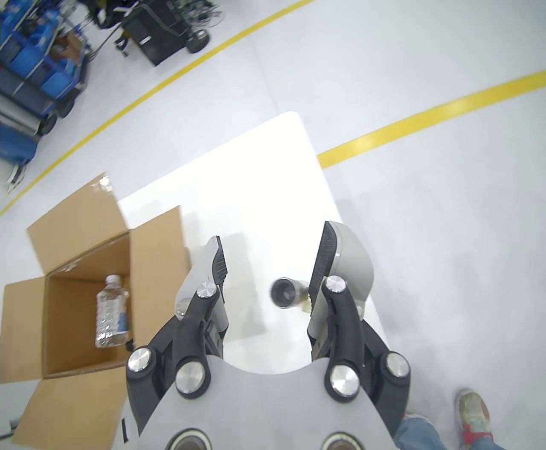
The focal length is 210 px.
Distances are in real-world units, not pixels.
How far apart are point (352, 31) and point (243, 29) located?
1.03 meters

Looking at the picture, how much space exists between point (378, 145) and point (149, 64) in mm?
2678

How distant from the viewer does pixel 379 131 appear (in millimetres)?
1128

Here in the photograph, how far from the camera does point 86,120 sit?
7.874 ft

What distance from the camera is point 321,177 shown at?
45.6 cm

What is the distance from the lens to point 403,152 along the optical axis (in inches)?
41.36

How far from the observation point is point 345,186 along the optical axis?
1109mm

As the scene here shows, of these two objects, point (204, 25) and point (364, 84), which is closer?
point (364, 84)

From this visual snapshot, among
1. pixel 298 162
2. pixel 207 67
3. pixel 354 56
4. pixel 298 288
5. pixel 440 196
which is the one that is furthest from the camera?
pixel 207 67

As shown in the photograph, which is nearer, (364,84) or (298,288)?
(298,288)

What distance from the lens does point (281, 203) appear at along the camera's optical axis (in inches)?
18.62

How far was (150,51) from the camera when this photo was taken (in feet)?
6.41

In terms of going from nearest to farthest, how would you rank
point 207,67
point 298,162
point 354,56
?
1. point 298,162
2. point 354,56
3. point 207,67

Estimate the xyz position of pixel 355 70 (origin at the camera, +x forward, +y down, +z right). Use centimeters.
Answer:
(128.6, -101.2, 57.6)

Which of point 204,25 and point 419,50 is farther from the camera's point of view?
point 204,25

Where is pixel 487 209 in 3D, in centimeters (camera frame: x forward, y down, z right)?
(84.5, -6.7, 97.1)

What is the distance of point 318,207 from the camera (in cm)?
44.0

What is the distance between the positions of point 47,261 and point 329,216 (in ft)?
2.08

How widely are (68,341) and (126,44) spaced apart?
382.8 centimetres

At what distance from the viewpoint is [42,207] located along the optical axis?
217.9 cm

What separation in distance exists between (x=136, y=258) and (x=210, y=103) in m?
1.70

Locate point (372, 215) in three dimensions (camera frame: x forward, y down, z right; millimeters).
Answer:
(1020, -40, 520)

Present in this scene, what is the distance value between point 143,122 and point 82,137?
106.2cm
